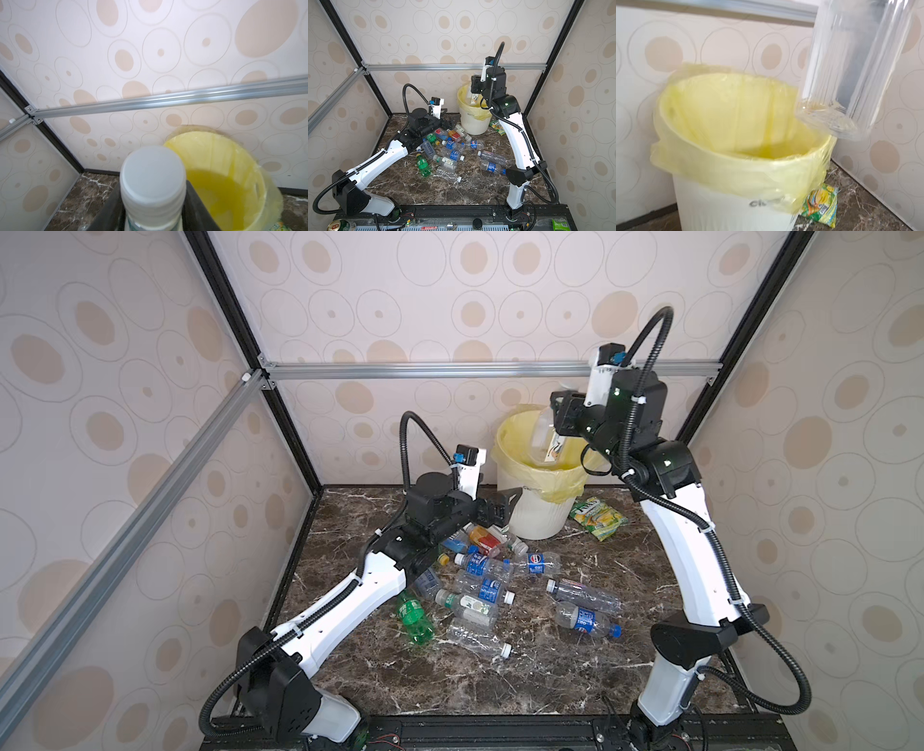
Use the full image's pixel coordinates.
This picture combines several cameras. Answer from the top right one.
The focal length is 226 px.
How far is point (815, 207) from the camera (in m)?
0.589
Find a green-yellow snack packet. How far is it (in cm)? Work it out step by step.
Location: (819, 204)
Edges: (816, 221), (830, 185)
Size in pixels = √((830 − 816)² + (221 − 185)²) = 39 px
Physical size ≈ 10.6 cm
Distance from the camera = focal length × physical size / size in pixels = 226 × 10.6 / 39 = 61.4 cm
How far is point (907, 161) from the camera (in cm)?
69.1
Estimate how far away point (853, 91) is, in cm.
14.5
